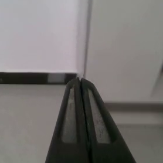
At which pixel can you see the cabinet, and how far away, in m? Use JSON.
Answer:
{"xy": [141, 37], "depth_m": 0.481}

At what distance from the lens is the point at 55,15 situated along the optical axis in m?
0.653

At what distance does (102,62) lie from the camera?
51.4 cm

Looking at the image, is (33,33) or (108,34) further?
(33,33)

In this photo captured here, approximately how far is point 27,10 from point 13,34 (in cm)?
10.1

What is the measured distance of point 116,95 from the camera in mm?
590

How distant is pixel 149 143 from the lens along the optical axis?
62.9 cm

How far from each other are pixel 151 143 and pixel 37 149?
0.365 meters

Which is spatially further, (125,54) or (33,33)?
(33,33)

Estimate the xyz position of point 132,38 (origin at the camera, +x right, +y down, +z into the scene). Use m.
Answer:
(0.121, -0.104, 0.480)

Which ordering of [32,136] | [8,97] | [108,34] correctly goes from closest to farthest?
[108,34] < [32,136] < [8,97]

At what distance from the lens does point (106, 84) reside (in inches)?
22.09

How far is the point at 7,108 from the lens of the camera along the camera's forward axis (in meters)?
0.685

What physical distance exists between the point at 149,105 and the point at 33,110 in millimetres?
427

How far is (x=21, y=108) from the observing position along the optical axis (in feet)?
2.266

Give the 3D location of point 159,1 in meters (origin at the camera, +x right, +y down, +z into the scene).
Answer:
(0.167, -0.171, 0.437)

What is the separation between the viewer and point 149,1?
1.423 feet

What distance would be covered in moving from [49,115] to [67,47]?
26.0 centimetres
